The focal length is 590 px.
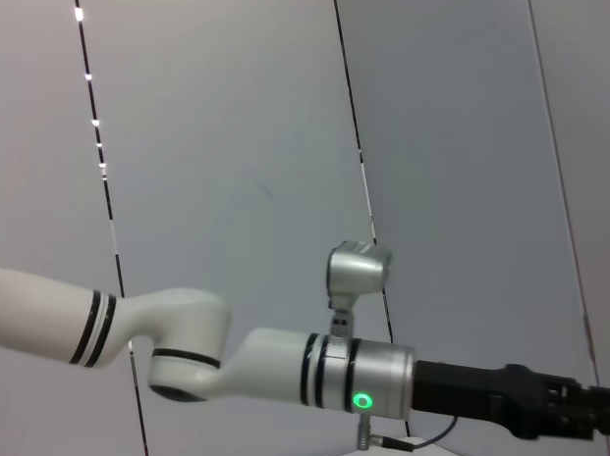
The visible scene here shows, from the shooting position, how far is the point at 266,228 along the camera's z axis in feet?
3.117

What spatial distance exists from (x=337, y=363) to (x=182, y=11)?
0.690m

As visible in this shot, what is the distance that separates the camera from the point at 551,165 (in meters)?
0.617

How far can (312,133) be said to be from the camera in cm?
98.7

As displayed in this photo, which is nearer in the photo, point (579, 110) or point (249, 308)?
point (579, 110)

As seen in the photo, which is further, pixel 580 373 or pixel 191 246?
pixel 191 246

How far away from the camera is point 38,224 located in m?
0.846

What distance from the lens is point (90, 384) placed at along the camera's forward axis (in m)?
0.850

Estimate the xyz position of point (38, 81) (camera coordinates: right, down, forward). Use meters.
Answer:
(-0.380, -0.209, 0.862)

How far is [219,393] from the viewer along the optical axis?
47.0 centimetres

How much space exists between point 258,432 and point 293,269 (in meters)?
0.257

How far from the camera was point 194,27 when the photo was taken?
0.941 metres

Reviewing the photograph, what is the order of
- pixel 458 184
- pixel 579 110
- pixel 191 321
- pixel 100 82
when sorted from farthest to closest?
pixel 100 82 → pixel 458 184 → pixel 579 110 → pixel 191 321

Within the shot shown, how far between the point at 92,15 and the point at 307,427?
0.710 metres

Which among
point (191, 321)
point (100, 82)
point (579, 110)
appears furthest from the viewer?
point (100, 82)

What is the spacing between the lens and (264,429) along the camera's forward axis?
923mm

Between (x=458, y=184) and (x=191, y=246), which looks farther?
(x=191, y=246)

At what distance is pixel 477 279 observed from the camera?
761 mm

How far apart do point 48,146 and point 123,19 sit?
0.738ft

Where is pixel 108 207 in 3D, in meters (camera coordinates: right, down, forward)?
(-0.288, -0.030, 0.879)

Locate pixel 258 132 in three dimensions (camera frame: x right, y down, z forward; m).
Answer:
(-0.074, -0.154, 0.959)

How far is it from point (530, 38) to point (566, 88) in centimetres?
7.2

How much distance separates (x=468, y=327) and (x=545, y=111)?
31.3 centimetres
